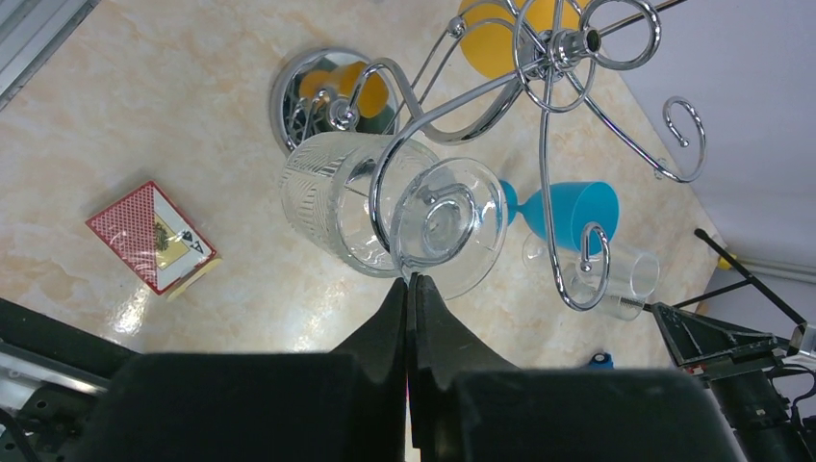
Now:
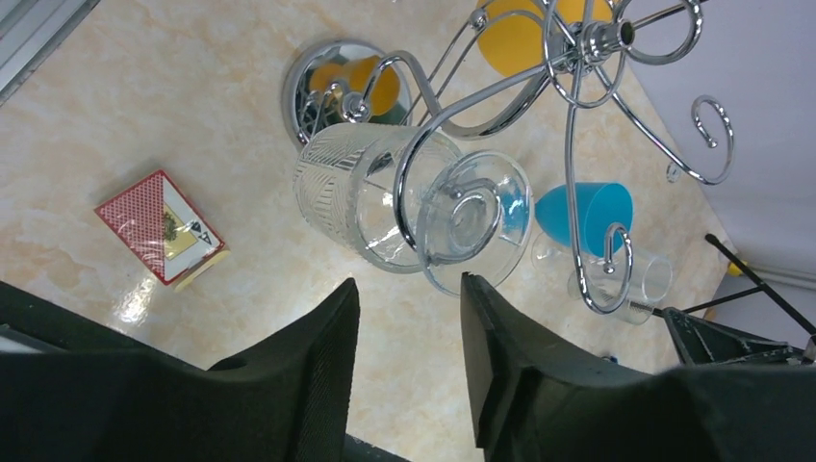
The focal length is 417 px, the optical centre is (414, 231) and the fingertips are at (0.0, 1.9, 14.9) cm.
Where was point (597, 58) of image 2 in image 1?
[566, 64]
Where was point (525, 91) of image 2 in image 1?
[502, 96]
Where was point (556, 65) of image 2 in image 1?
[529, 72]
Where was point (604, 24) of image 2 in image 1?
[572, 32]
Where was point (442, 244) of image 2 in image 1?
[416, 249]
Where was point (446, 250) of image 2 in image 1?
[420, 254]
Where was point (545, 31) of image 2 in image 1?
[515, 40]
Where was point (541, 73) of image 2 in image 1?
[514, 79]
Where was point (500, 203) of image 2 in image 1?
[474, 207]
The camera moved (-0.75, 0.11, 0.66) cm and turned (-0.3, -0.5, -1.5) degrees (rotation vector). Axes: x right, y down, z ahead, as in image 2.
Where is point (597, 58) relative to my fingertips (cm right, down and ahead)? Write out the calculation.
Same point in image 1: (566, 64)
Lens distortion: small
With the camera's turn undone = (566, 64) rotated by (0.3, 0.5, 1.5) degrees = (575, 65)
Disparity in x = 575 - 597 = -22 px
Pixels from centre = 575 - 414 = 161 px
Depth = (focal length * move right - pixels from centre * move ahead) / disparity = (417 * (-0.75) - 161 * 0.66) / (-22) = (-312.75 - 106.26) / (-22) = -419.01 / (-22) = 19.0 cm
Right of the camera = (x - centre x) * depth / focal length = (597 - 414) * 19.0 / 417 = 8.3 cm
Down from the camera = (y - centre y) * depth / focal length = (58 - 231) * 19.0 / 417 = -7.9 cm
From the fingertips = (right, down, depth) - fingertips = (8.3, -7.9, 19.0) - (0.0, 1.9, 14.9) = (8.3, -9.8, 4.1) cm
If I closed now, would that point be between the fingertips? no
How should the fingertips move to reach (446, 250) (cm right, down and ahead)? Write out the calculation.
Same point in image 1: (420, 254)
Lens distortion: small
With the camera's turn undone = (420, 254) rotated by (0.3, 0.5, 1.5) degrees = (423, 252)
Disparity in x = 423 - 446 = -23 px
Pixels from centre = 423 - 414 = 9 px
Depth = (focal length * move right - pixels from centre * move ahead) / disparity = (417 * (-0.75) - 9 * 0.66) / (-23) = (-312.75 - 5.94) / (-23) = -318.69 / (-23) = 13.9 cm
Right of the camera = (x - centre x) * depth / focal length = (446 - 414) * 13.9 / 417 = 1.1 cm
Down from the camera = (y - centre y) * depth / focal length = (250 - 231) * 13.9 / 417 = 0.6 cm
From the fingertips = (right, down, depth) - fingertips = (1.1, 0.6, 13.9) - (0.0, 1.9, 14.9) = (1.1, -1.3, -1.0) cm
If I closed now, would that point be between the fingertips? maybe
